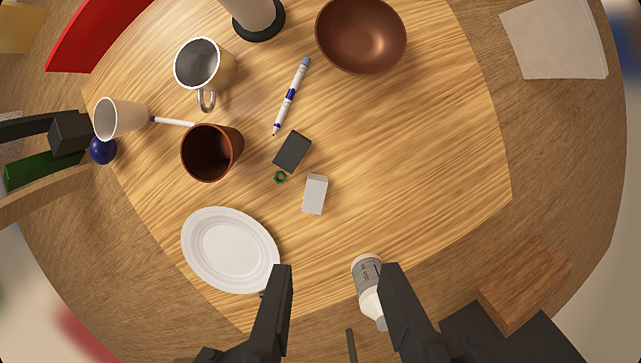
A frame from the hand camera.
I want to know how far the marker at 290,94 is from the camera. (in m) roughly 0.341 m
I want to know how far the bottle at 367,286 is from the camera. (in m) roughly 0.356 m
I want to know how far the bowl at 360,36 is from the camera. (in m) roughly 0.323 m
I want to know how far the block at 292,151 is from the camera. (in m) roughly 0.341 m
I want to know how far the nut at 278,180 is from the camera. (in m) roughly 0.388 m
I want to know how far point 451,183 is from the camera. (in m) roughly 0.409 m
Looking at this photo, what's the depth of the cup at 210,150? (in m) roughly 0.353 m
